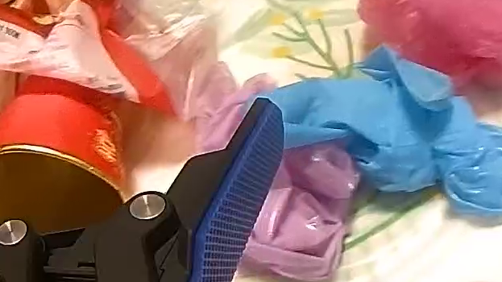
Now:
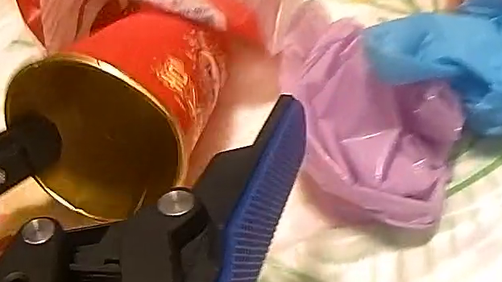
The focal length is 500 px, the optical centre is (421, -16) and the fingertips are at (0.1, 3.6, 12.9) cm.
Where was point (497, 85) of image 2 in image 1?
[384, 146]
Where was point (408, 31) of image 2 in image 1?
[293, 98]
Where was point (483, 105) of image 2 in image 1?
[373, 164]
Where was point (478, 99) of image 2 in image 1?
[368, 159]
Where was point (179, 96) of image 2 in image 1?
[107, 158]
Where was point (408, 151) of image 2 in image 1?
[302, 208]
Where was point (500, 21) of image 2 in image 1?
[391, 83]
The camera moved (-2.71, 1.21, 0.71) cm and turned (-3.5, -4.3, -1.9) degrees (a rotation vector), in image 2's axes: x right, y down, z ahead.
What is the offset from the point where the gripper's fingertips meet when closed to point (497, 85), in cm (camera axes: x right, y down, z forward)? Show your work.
In image 1: (384, 146)
Lens distortion: small
Corrected for the turn = (384, 146) rotated by (3.5, 4.3, 1.9) degrees = (417, 112)
Disparity in x = 417 - 497 = -80 px
Pixels from centre = 417 - 421 = -4 px
Depth = (focal length × move right - pixels from centre × move ahead) / disparity = (500 × (-2.71) - (-4) × 0.71) / (-80) = (-1355 - (-2.84)) / (-80) = -1352.16 / (-80) = 16.9 cm
Right of the camera = (x - centre x) × depth / focal length = (497 - 421) × 16.9 / 500 = 2.6 cm
Down from the camera = (y - centre y) × depth / focal length = (85 - (-16)) × 16.9 / 500 = 3.4 cm
From the fingertips = (right, down, depth) - fingertips = (2.6, 3.4, 16.9) - (0.1, 3.6, 12.9) = (2.5, -0.2, 4.0) cm
Between the fingers? no
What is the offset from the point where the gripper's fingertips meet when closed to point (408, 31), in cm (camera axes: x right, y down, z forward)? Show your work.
In image 1: (293, 98)
Lens distortion: small
Corrected for the turn = (293, 98) rotated by (3.5, 4.3, 1.9) degrees = (330, 61)
Disparity in x = 330 - 408 = -78 px
Pixels from centre = 330 - 421 = -91 px
Depth = (focal length × move right - pixels from centre × move ahead) / disparity = (500 × (-2.71) - (-91) × 0.71) / (-78) = (-1355 - (-64.61)) / (-78) = -1290.39 / (-78) = 16.5 cm
Right of the camera = (x - centre x) × depth / focal length = (408 - 421) × 16.5 / 500 = -0.4 cm
Down from the camera = (y - centre y) × depth / focal length = (31 - (-16)) × 16.5 / 500 = 1.6 cm
From the fingertips = (right, down, depth) - fingertips = (-0.4, 1.6, 16.5) - (0.1, 3.6, 12.9) = (-0.5, -2.0, 3.6) cm
Between the fingers? no
